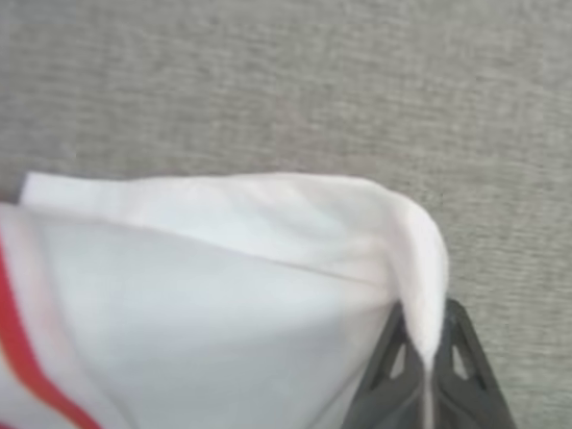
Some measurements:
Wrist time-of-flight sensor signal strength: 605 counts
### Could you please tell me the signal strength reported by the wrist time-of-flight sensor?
The reported signal strength is 605 counts.

### What's the z-distance of the surface at (x=470, y=309) from the camera?
The surface at (x=470, y=309) sits about 10.1 cm away.

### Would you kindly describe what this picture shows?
A blurry close-up shows a piece of pale fabric with a curved stripe, partly held at a dark gripper, against a plain textured surface.

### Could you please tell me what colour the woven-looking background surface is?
Grey

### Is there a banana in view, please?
No, there isn't.

### Report the depth value at the spot at (x=243, y=286).
I'd estimate 10.1 cm.

